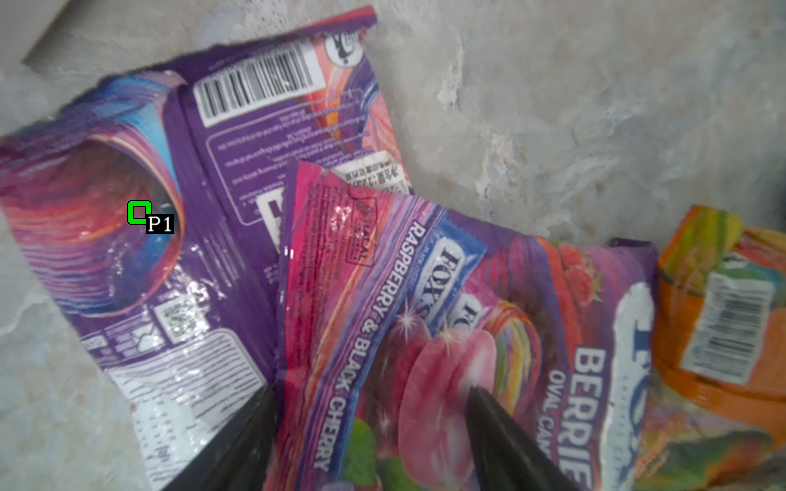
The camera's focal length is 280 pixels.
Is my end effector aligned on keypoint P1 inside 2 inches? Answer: nope
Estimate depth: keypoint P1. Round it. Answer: 3 inches
